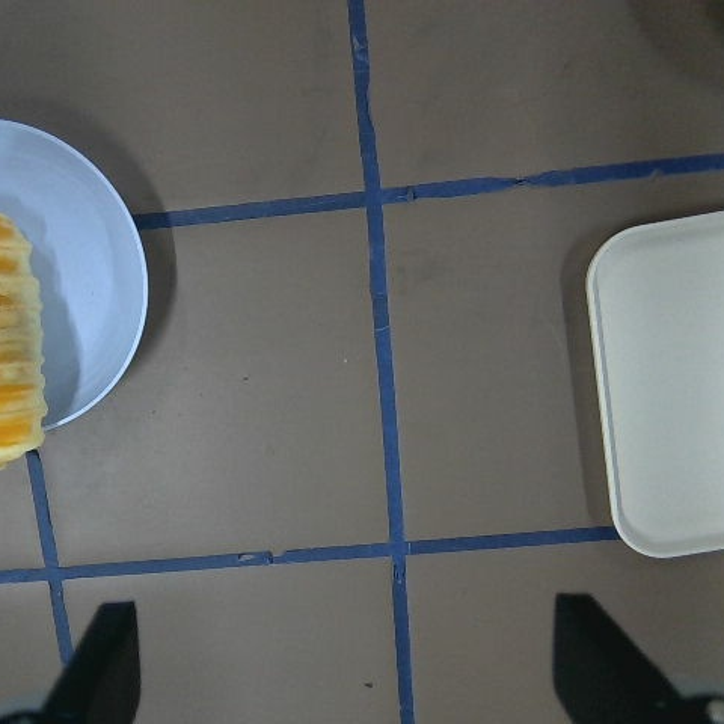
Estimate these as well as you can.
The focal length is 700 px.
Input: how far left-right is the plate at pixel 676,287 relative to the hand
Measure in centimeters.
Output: right by 23.3
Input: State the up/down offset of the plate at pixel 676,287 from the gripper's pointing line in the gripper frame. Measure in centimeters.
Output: up by 7.3
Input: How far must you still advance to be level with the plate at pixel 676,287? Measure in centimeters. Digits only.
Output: 29.6
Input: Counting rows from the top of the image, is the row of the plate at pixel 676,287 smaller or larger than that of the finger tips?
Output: smaller
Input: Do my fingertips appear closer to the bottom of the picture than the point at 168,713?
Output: no
